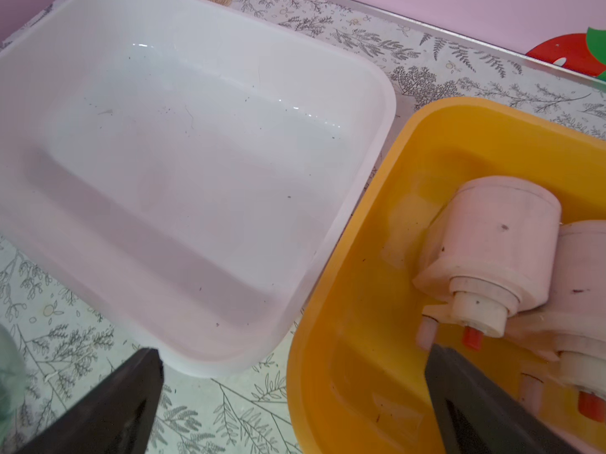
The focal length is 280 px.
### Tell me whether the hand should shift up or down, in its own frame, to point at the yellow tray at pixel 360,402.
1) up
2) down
2

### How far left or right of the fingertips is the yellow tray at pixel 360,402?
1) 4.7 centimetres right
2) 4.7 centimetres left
1

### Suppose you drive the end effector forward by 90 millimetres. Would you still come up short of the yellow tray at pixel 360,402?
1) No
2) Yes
1

